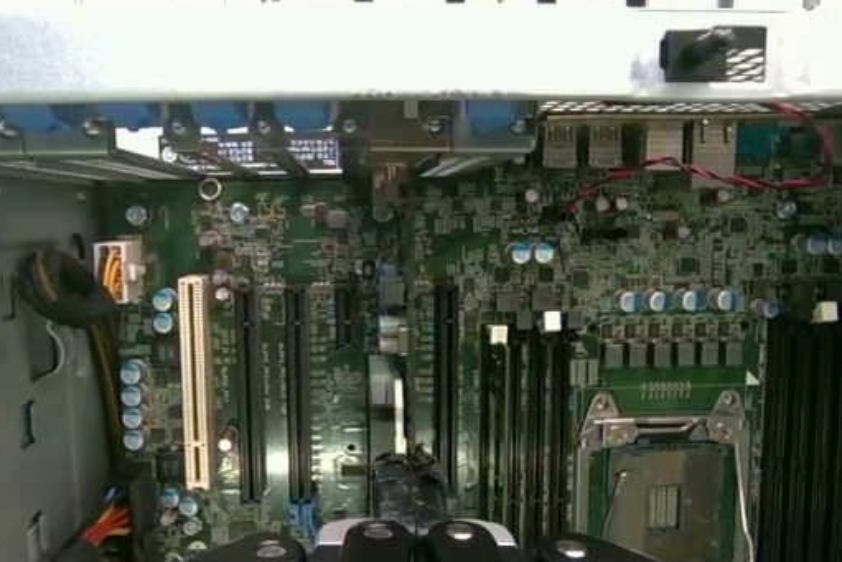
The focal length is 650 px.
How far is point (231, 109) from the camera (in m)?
0.143
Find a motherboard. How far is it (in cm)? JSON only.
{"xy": [534, 328], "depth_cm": 26.6}
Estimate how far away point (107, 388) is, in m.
0.264
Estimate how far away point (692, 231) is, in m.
0.271
